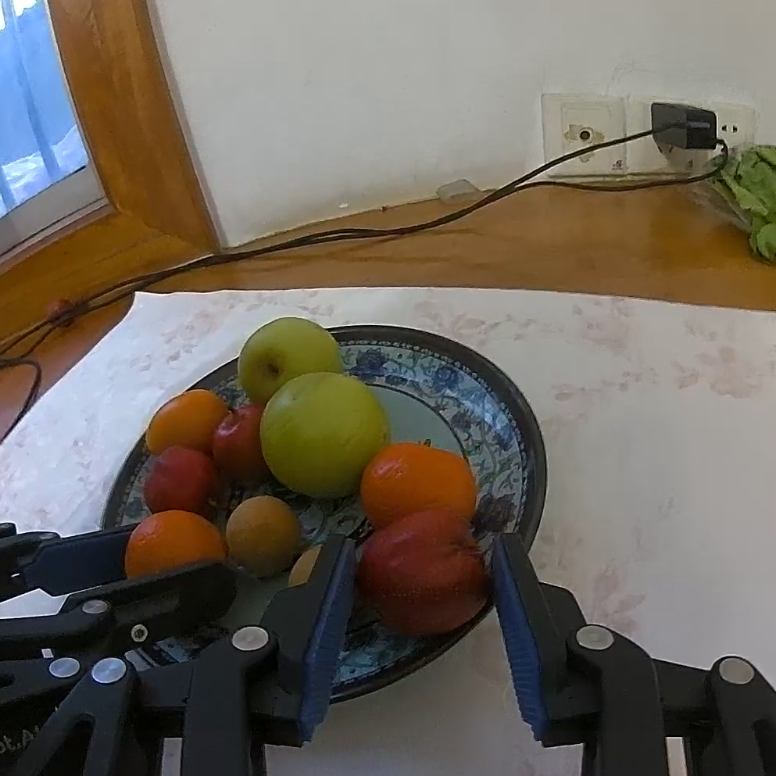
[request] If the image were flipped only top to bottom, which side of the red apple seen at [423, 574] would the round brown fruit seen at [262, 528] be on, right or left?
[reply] left
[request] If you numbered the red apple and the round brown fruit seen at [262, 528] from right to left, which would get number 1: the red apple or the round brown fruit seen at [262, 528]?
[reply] the red apple
